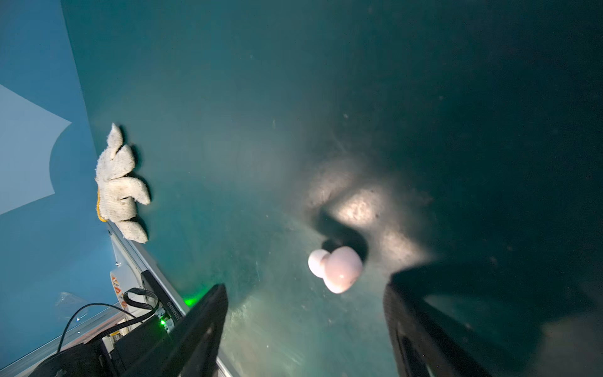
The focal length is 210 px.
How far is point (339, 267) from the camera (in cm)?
9.4
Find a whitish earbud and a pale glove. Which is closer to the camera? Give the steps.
Whitish earbud: pixel (338, 266), depth ≈ 9.5 cm
Pale glove: pixel (120, 190), depth ≈ 28.6 cm
Depths: 9.5 < 28.6
Closer: whitish earbud
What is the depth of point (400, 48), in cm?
7.2
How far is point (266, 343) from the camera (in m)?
0.174
